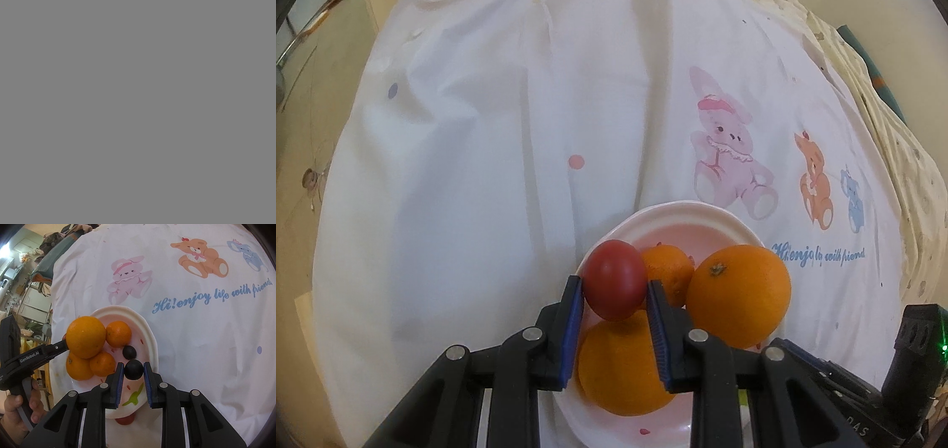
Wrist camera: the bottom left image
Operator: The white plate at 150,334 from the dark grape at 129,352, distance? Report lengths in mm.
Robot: Approx. 44 mm
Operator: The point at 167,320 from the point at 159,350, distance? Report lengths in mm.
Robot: Approx. 45 mm
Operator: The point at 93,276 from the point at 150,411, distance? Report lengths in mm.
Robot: Approx. 349 mm
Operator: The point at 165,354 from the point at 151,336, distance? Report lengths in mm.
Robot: Approx. 32 mm
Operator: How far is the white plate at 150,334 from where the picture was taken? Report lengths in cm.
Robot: Approx. 14.0 cm
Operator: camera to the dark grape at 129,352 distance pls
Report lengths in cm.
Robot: Approx. 16.1 cm
